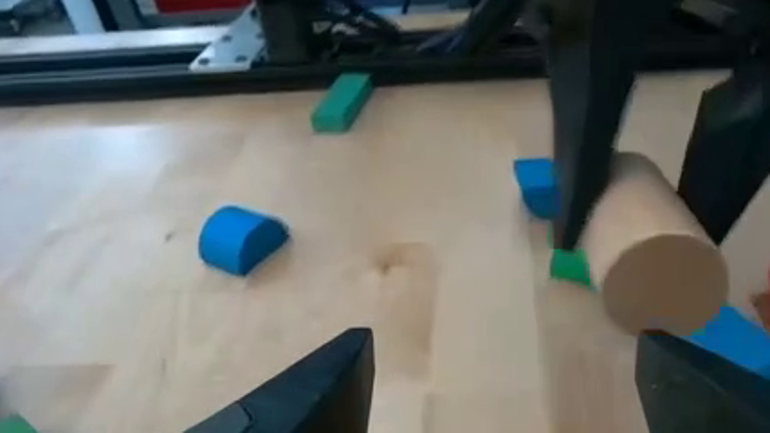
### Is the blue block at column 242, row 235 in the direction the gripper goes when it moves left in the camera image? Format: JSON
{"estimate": "yes"}

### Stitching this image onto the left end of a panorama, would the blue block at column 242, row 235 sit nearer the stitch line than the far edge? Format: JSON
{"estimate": "no"}

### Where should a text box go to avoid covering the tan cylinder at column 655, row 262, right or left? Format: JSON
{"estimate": "left"}

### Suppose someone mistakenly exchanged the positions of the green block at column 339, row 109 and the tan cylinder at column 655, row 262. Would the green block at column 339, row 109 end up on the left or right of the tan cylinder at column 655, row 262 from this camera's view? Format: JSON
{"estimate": "right"}

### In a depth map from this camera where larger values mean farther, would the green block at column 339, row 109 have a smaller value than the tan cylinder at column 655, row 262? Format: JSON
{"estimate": "no"}

